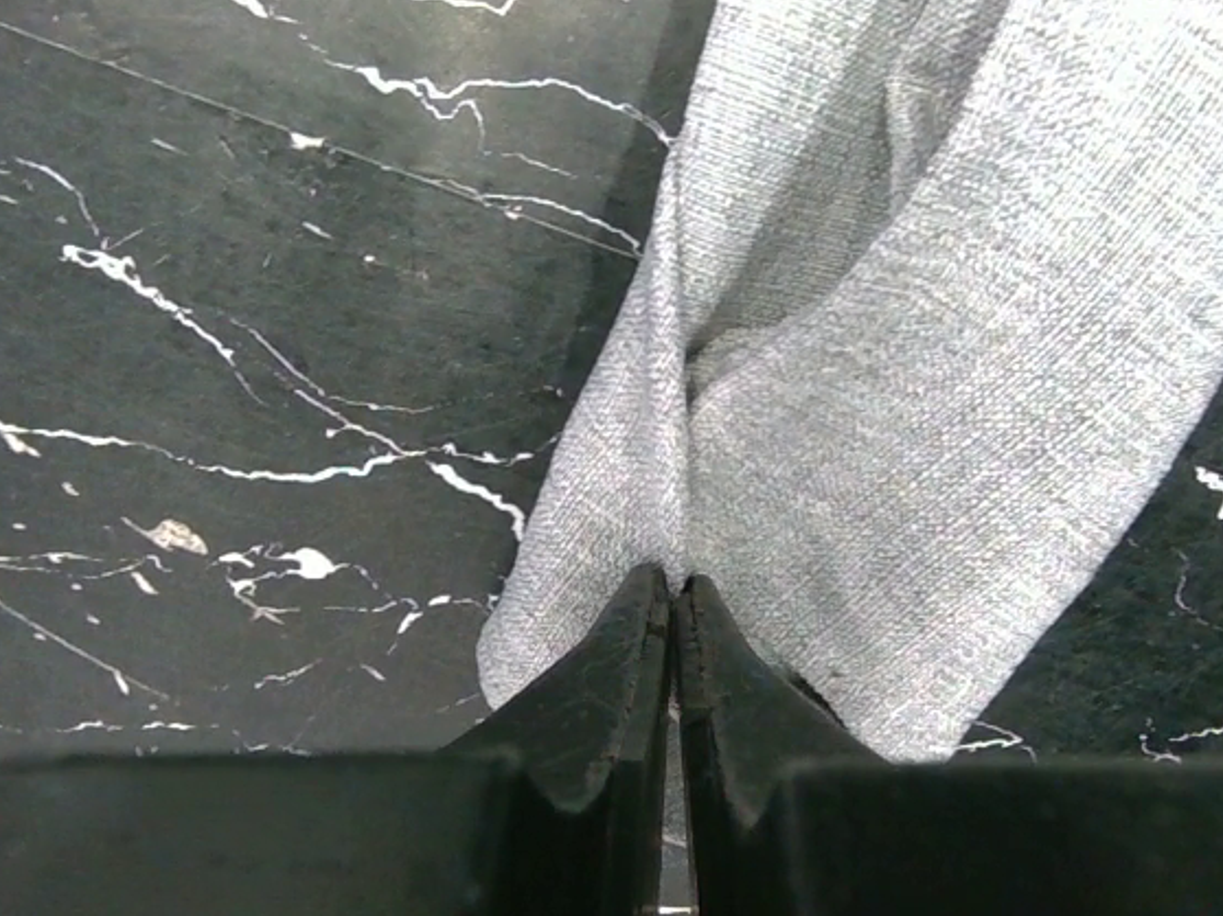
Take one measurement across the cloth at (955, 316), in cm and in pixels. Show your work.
True span ~ 7.8 cm
Opposite edges: (655, 205), (1202, 407)
Apparent span = sqrt((1202 - 655)**2 + (407 - 205)**2) = 583 px
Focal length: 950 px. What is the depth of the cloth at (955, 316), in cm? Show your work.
Distance = focal length * true span / apparent span = 950 * 7.8 / 583 = 12.7 cm
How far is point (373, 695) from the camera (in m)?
0.17
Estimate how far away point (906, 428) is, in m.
0.13
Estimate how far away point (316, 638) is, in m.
0.17
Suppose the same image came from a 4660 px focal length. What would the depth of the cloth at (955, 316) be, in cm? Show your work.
Distance = focal length * true span / apparent span = 4660 * 7.8 / 583 = 62.3 cm
